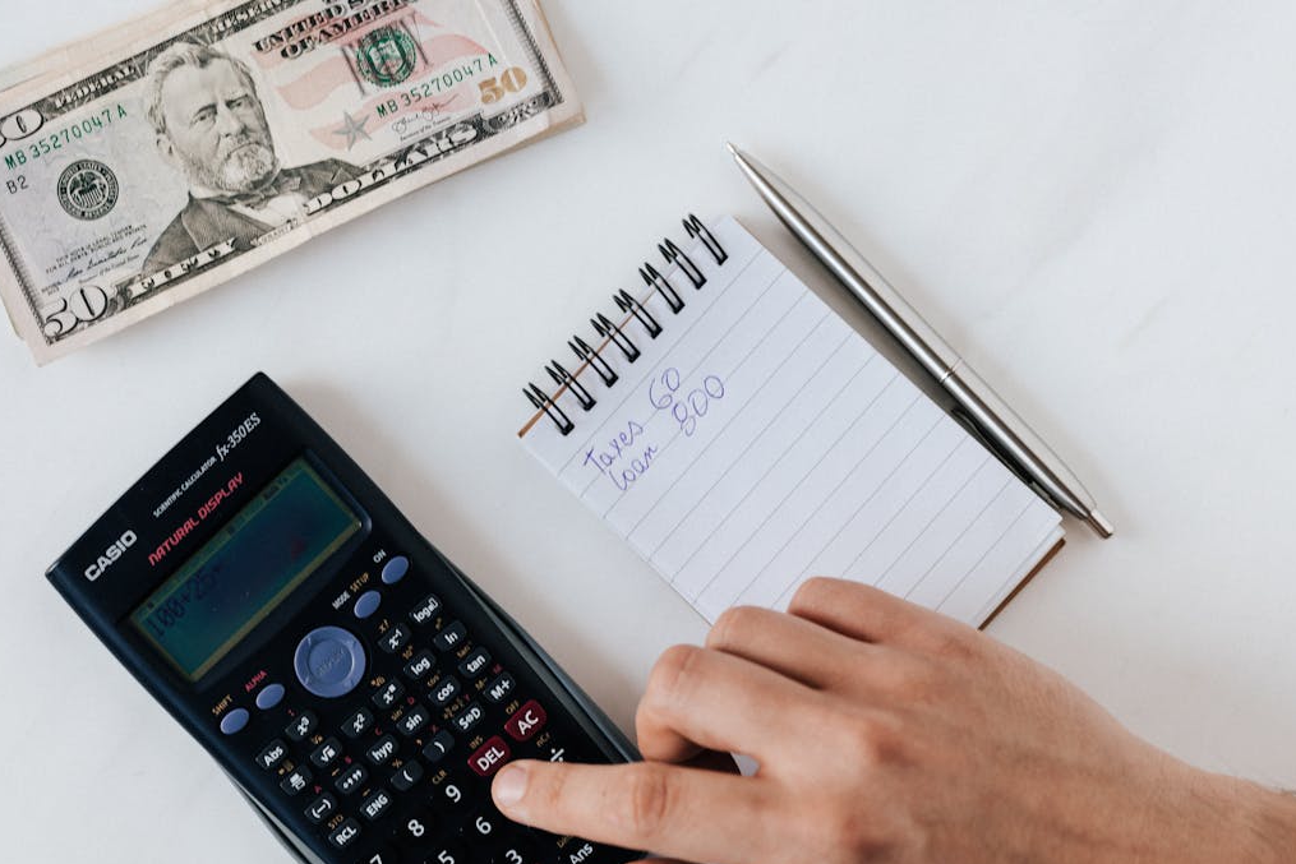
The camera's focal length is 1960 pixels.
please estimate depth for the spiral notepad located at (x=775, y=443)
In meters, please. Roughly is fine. 0.52 m
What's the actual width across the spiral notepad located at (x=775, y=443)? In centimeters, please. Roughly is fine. 9 cm
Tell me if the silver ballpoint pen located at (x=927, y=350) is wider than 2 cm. No
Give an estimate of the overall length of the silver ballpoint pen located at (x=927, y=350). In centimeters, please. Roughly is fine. 14 cm
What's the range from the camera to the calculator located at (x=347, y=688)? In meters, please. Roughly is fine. 0.51 m
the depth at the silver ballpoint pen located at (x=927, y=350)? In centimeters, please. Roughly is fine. 52 cm
